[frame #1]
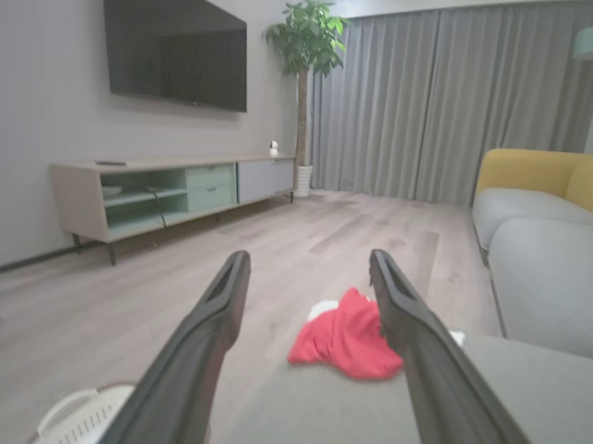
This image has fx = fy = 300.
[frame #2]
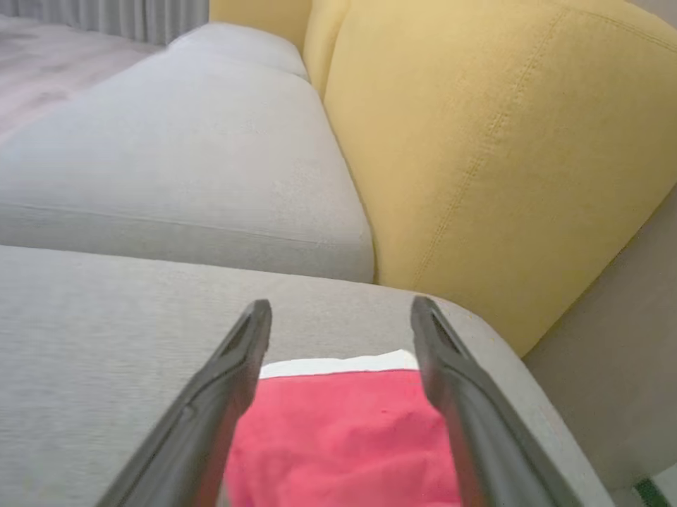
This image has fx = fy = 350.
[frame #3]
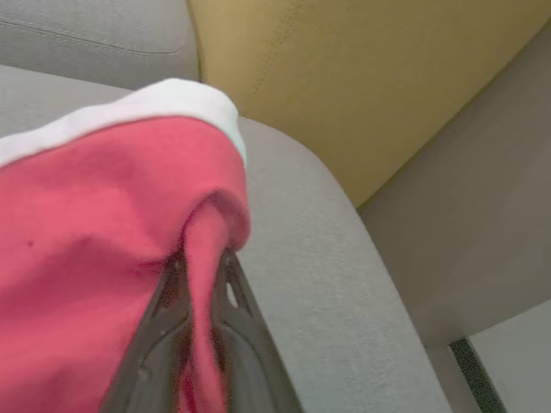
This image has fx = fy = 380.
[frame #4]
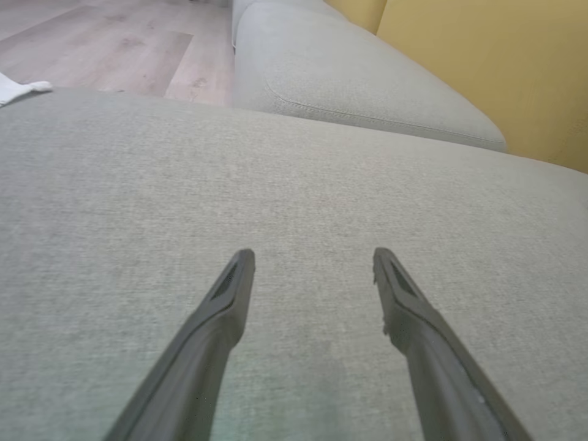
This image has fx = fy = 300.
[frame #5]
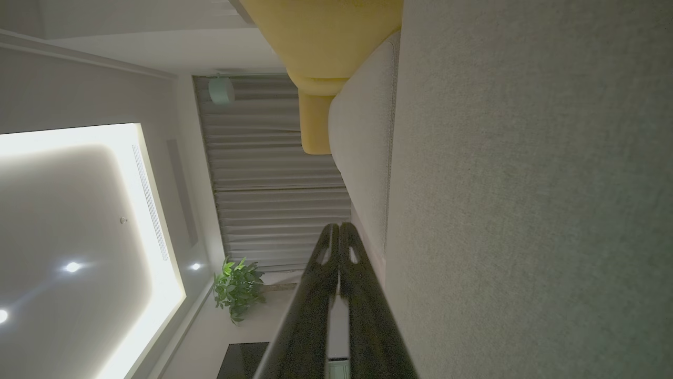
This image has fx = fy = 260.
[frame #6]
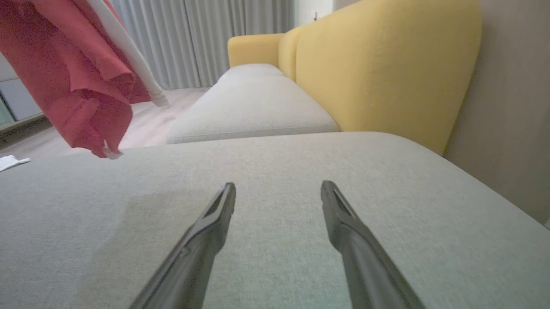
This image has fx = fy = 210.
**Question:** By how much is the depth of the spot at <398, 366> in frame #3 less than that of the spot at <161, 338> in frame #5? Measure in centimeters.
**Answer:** 260 centimeters

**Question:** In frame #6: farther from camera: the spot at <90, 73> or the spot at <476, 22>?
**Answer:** the spot at <476, 22>

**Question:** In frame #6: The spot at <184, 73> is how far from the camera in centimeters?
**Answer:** 346 centimeters

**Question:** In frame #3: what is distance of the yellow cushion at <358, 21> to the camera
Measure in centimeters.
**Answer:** 39 centimeters

